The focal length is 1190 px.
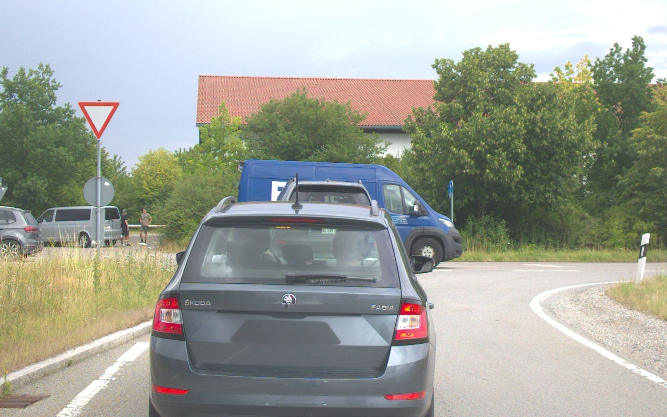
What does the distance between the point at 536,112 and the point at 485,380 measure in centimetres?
3616

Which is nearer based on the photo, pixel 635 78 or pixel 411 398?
pixel 411 398

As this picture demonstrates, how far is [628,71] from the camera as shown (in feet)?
177

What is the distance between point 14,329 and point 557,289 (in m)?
11.7

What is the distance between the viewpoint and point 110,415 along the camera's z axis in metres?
8.09

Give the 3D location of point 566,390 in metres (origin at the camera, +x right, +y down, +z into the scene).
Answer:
(1.91, 1.50, 9.68)

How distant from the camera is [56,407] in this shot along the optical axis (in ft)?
27.0

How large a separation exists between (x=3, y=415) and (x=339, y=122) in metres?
45.0

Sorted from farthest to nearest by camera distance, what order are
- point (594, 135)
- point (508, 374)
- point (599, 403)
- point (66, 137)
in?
point (66, 137) → point (594, 135) → point (508, 374) → point (599, 403)

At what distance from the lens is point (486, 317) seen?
1557cm

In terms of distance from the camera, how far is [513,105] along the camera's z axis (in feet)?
154

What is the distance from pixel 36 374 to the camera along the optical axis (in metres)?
9.06

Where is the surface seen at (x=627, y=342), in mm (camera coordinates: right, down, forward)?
(3412, 1581, 13704)

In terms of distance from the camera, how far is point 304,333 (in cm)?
612

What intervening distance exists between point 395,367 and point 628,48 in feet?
171

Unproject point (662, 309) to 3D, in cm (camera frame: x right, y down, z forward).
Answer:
(458, 145, 1646)

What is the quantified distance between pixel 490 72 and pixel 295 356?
4105 centimetres

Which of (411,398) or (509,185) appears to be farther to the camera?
(509,185)

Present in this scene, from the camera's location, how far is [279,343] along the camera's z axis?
6072 mm

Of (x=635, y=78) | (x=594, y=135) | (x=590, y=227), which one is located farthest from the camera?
(x=635, y=78)

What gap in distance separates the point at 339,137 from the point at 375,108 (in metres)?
13.8

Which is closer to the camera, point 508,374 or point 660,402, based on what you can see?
point 660,402

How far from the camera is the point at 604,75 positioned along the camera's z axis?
55.9 metres
